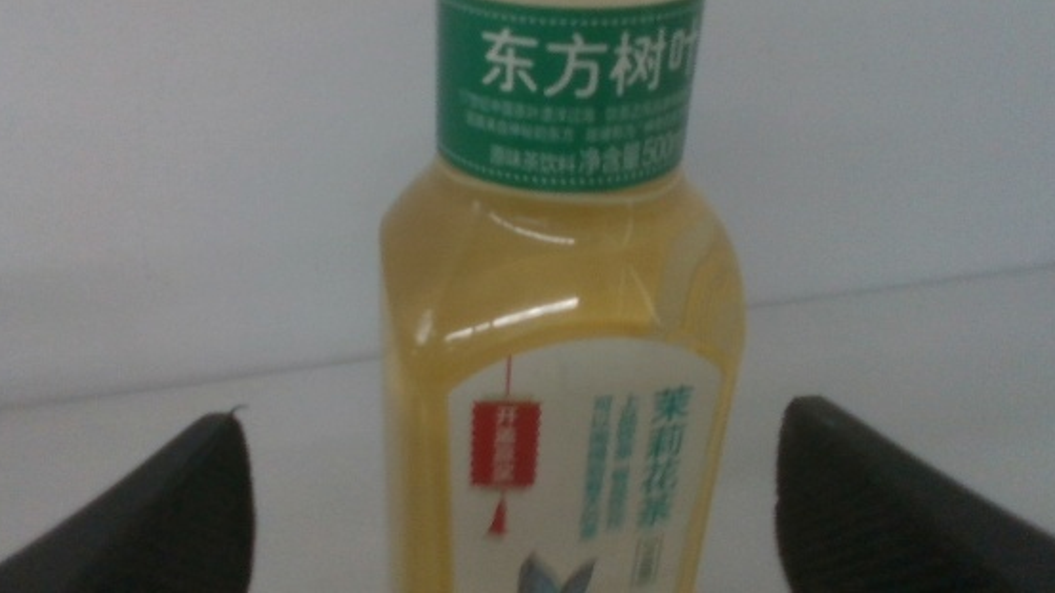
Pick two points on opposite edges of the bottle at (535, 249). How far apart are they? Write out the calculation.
Real size ≈ 14.6 cm
Edge pixels: (382, 249), (731, 249)
Size in pixels = 731 − 382 = 349 px
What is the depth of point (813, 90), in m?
0.328
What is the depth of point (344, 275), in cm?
32.2
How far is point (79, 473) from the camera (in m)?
0.279
